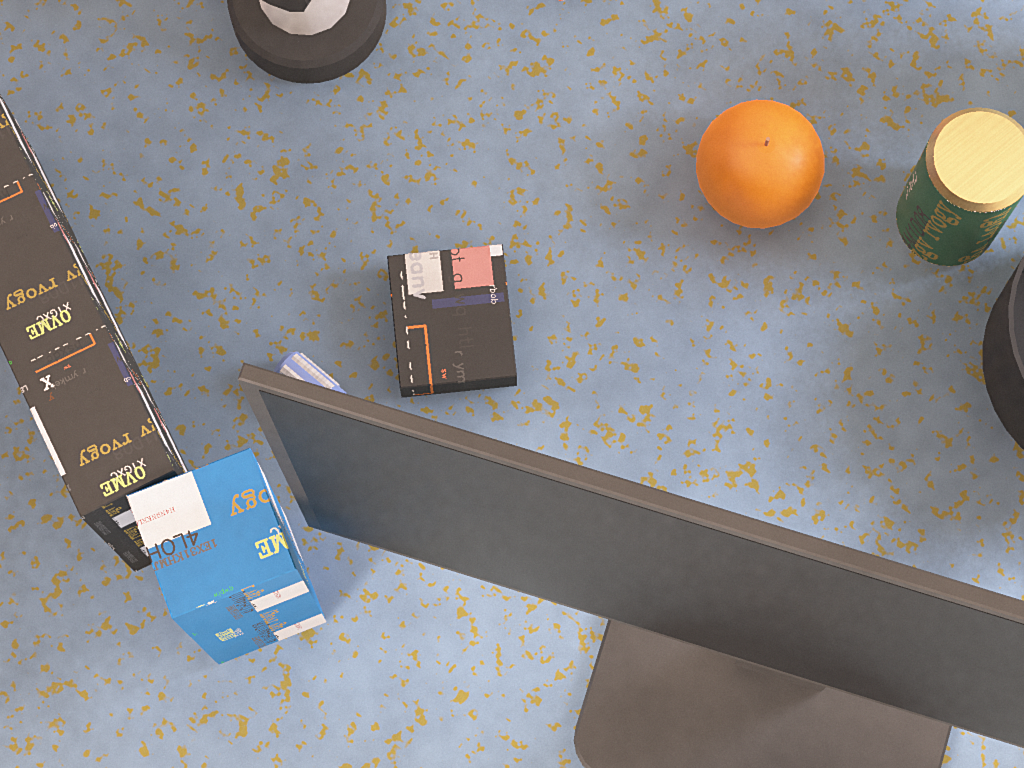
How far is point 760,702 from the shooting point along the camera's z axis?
143.9cm

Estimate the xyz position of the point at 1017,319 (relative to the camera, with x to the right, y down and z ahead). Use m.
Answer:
(0.324, -0.041, 1.503)

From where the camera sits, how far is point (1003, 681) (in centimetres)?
115.1

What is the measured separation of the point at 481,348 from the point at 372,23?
22.7 centimetres

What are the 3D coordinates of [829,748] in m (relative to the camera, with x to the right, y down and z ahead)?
(0.194, 0.222, 1.433)

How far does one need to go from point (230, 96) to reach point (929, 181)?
0.461m

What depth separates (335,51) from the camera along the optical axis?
1514mm

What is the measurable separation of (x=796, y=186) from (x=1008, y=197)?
0.443 ft

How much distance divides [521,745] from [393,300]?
289 millimetres

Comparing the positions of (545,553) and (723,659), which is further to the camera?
(723,659)

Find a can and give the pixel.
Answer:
(963,187)

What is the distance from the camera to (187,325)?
150.7 centimetres

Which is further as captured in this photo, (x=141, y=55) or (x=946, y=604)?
(x=141, y=55)

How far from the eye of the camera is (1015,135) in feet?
4.618

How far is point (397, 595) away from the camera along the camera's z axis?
1.465m

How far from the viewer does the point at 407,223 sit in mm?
1523

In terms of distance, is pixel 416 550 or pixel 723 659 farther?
pixel 723 659

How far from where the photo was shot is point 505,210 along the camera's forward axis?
60.03 inches
